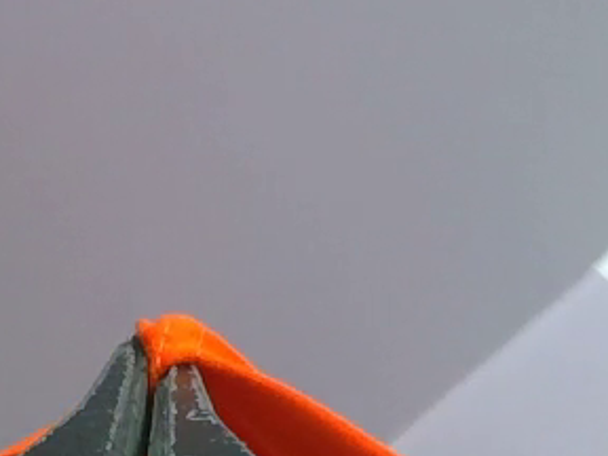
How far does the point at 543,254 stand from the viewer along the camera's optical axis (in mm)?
1049

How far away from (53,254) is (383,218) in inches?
14.16

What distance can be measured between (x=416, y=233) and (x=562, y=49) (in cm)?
24.2

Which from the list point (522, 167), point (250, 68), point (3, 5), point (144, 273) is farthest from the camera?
point (522, 167)

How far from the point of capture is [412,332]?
3.399 ft

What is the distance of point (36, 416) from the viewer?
881 mm

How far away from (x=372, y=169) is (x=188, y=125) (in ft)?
0.698

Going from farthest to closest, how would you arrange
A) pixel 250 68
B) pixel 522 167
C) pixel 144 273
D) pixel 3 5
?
pixel 522 167
pixel 144 273
pixel 250 68
pixel 3 5

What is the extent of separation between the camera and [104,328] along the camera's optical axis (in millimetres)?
858

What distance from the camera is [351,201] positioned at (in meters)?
0.900

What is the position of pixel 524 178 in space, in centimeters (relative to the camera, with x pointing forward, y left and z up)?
(97.5, -24.5, 5.5)

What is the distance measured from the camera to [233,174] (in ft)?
2.708

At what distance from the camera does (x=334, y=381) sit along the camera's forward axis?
103.2 centimetres

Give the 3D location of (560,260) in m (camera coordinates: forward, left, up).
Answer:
(1.066, -0.312, -0.042)

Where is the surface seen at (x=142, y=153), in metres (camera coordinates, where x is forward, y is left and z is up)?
(0.776, 0.154, 0.071)

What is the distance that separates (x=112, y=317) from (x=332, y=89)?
1.066ft

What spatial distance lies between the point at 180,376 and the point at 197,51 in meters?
0.654

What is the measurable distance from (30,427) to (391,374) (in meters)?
0.451

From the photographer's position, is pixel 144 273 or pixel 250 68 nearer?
pixel 250 68

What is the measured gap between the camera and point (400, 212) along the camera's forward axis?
932 mm

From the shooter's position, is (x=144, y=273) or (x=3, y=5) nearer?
(x=3, y=5)

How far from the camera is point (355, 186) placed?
89.3 centimetres

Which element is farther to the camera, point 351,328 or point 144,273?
point 351,328
